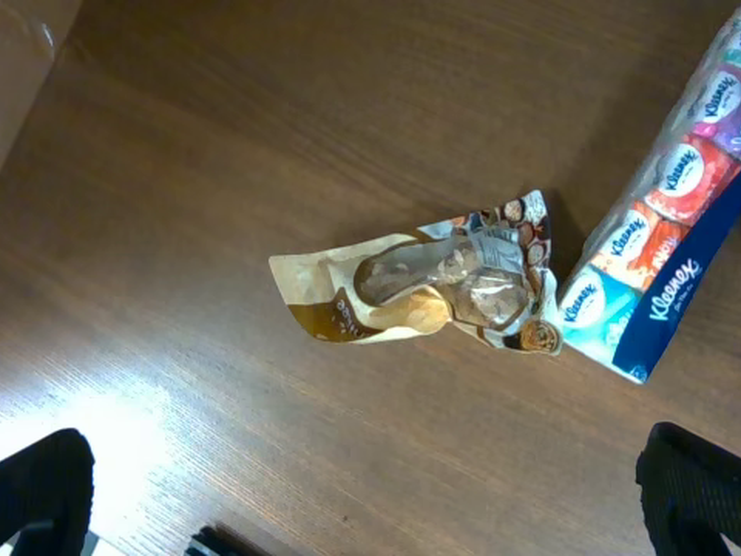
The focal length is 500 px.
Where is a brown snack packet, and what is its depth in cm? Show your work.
Pixel: (378, 291)
Opposite edges: (307, 331), (550, 271)
Apparent span = √((550 − 307)² + (331 − 271)²) = 250 px
True span ≈ 18.0 cm
Distance = focal length × true span / apparent span = 500 × 18.0 / 250 = 36.0 cm
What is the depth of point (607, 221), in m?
0.363
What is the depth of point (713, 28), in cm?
39.3
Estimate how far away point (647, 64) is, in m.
0.399
